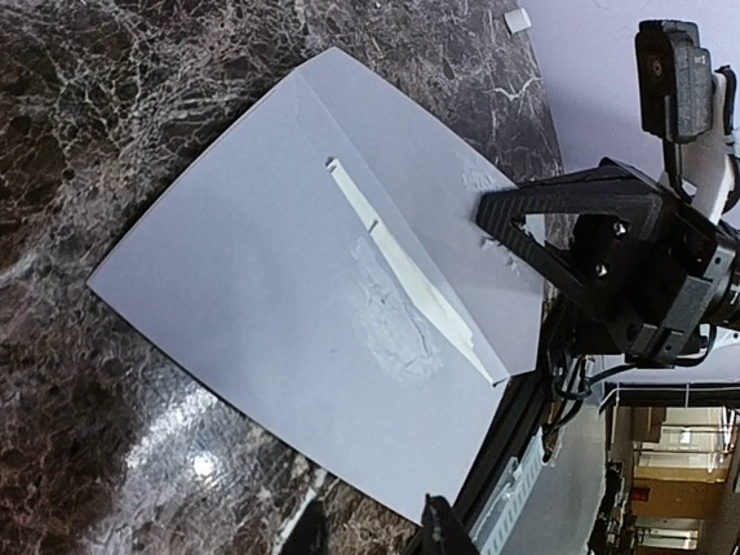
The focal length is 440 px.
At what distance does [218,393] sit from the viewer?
5.36 inches

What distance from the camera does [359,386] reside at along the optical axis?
186 mm

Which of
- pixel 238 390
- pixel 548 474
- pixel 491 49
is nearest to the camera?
pixel 238 390

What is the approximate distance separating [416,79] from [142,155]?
182mm

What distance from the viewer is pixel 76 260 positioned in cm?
10.4

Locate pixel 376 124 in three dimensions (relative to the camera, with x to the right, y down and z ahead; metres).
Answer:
(0.003, -0.068, 0.190)

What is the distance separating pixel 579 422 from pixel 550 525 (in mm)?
146

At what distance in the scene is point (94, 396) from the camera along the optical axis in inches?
4.11

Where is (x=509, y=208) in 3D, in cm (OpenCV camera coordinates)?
(6.0, -3.0, 18.4)

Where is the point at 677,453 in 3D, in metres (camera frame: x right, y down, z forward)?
(3.835, 2.182, 4.302)

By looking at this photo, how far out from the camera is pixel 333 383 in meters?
0.175

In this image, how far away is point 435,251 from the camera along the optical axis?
208 millimetres

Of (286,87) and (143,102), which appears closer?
(143,102)

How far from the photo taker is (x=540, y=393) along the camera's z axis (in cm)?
39.2

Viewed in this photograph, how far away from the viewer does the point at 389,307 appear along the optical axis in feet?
0.661

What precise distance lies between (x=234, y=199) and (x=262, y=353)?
5.4 centimetres

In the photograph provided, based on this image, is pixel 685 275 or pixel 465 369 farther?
pixel 465 369

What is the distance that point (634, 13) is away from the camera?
17.55 inches

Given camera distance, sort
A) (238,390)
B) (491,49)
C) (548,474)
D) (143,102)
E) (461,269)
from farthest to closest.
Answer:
(548,474) > (491,49) > (461,269) > (238,390) > (143,102)

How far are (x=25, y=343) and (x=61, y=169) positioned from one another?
0.158 ft

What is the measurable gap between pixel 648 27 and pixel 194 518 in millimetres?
261

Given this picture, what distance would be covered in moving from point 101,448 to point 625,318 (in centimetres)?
20.7
